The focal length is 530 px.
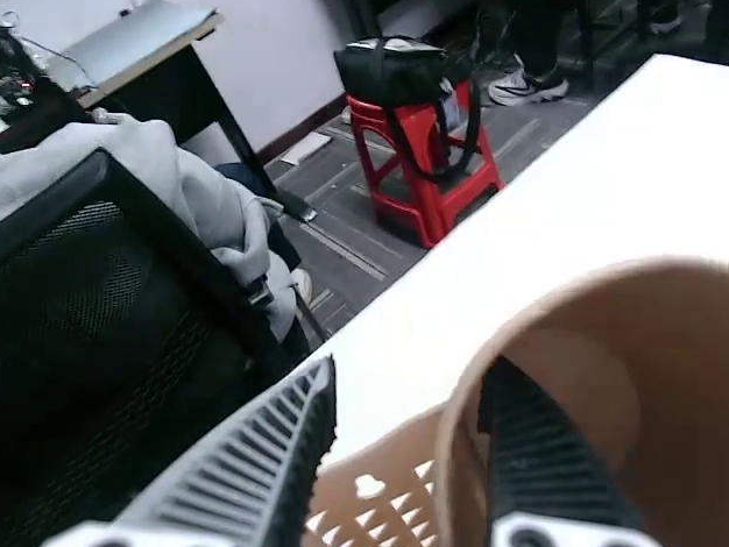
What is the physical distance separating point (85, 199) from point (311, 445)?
0.44 m

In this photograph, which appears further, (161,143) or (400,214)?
(400,214)

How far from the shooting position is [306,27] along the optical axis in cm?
202.8

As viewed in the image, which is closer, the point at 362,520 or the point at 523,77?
the point at 362,520

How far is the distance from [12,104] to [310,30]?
137.4 centimetres

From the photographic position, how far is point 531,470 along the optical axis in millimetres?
90

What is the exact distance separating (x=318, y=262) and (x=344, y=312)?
0.759 feet

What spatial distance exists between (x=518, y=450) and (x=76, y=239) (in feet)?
1.58

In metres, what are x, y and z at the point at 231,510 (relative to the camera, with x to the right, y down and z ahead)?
(-0.021, 0.036, 0.082)

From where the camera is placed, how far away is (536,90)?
6.432 ft

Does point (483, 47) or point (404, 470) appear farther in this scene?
point (483, 47)

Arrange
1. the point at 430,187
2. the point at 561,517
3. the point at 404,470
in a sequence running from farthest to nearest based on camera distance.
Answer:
the point at 430,187, the point at 404,470, the point at 561,517

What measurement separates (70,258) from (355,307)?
1.06 metres

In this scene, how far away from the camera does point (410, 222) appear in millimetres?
1566

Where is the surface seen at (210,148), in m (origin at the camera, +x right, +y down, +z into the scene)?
(-0.546, -0.443, 1.859)

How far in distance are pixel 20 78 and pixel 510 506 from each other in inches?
42.52

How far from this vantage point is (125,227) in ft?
1.65

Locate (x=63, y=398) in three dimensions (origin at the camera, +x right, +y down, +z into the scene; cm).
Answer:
(-32.0, 13.3, 56.0)

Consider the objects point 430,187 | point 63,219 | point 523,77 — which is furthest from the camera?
point 523,77

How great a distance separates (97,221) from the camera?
48.0 centimetres

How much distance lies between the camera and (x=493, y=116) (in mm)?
1937

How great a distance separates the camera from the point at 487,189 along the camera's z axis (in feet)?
5.32

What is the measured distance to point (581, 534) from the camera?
7.4cm
